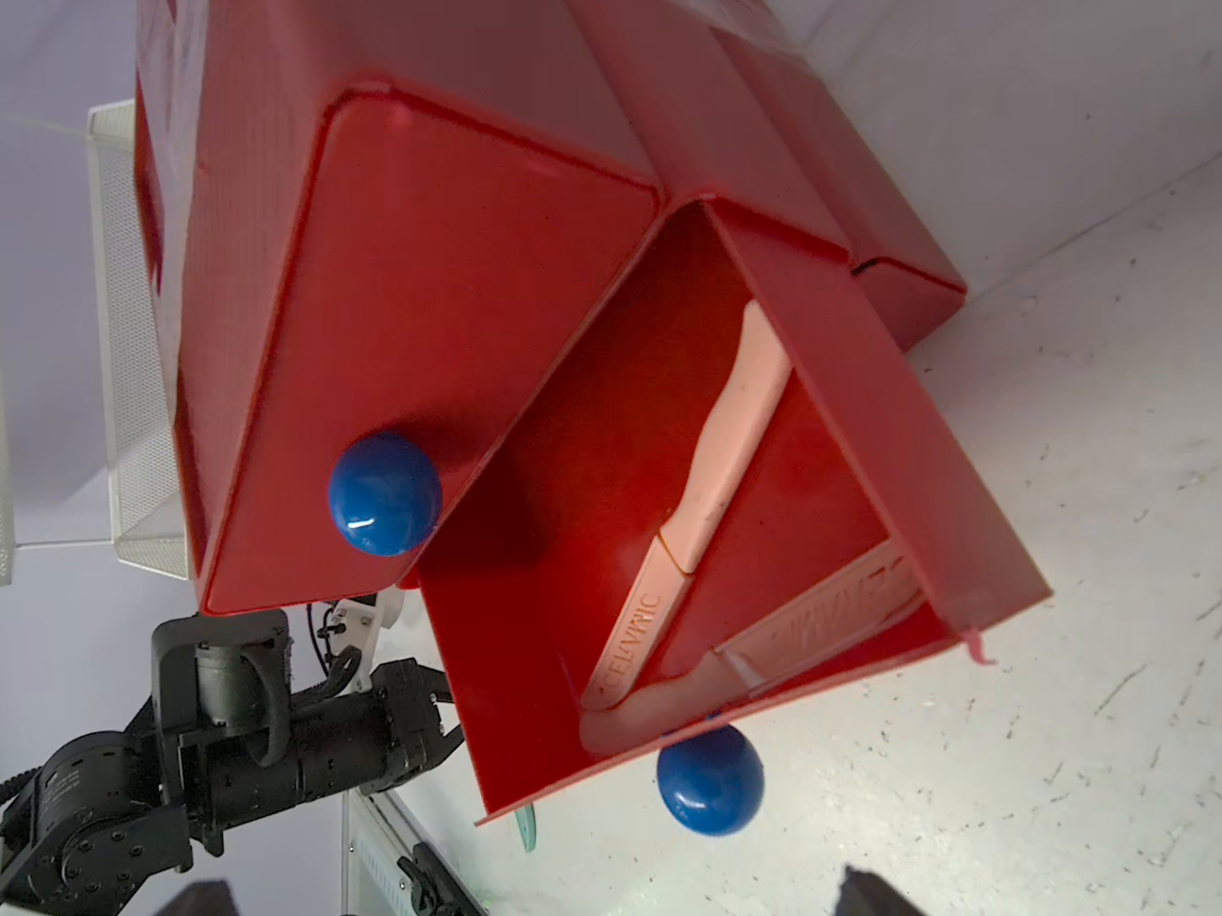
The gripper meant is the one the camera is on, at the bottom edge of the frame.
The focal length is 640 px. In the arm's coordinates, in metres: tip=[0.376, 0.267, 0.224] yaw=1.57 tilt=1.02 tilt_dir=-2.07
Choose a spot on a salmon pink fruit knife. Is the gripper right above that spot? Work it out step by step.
Salmon pink fruit knife: pixel (727, 439)
Spot straight below the gripper: (1033, 700)
Error right in the image ~ -0.053 m
Error up in the image ~ 0.079 m
Image right, in the arm's axes = (cos(yaw), sin(yaw)) = (cos(1.57), sin(1.57)) = (0.001, 1.000)
Image up, in the arm's axes = (-sin(yaw), cos(yaw)) = (-1.000, 0.001)
Move = error right * image right + error up * image up = -0.053 * (0.001, 1.000) + 0.079 * (-1.000, 0.001) = (-0.079, -0.053) m
Target = tip + move = (0.376, 0.267) + (-0.079, -0.053) = (0.297, 0.214) m
Distance to move = sqrt((-0.079)**2 + (-0.053)**2) = 0.095 m
Lined up (within 0.02 m)? 0.095 >= 0.02, so no
